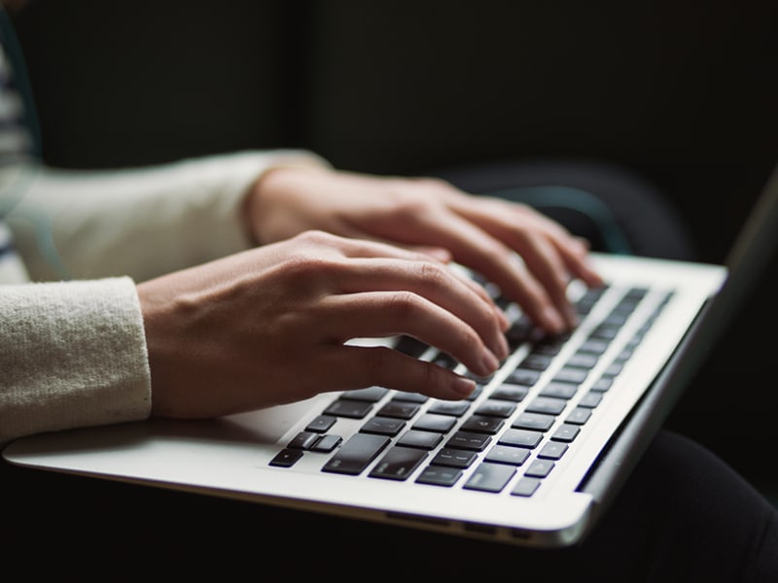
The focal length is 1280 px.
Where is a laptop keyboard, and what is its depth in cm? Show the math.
Location: (489, 417)
Edge pixels: (270, 463), (667, 297)
Apparent size = √((667 - 270)² + (463 - 297)²) = 430 px
Actual size ≈ 18.9 cm
Distance from the camera = focal length · actual size / apparent size = 1280 · 18.9 / 430 = 56.3 cm
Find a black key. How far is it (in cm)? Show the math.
Location: (356, 454)
Edge pixels: (322, 470), (388, 437)
Apparent size = √((388 - 322)² + (470 - 437)²) = 74 px
Actual size ≈ 3.1 cm
Distance from the camera = focal length · actual size / apparent size = 1280 · 3.1 / 74 = 53.6 cm
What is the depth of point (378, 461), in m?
0.530
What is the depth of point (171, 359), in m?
0.568
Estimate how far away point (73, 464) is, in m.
0.539
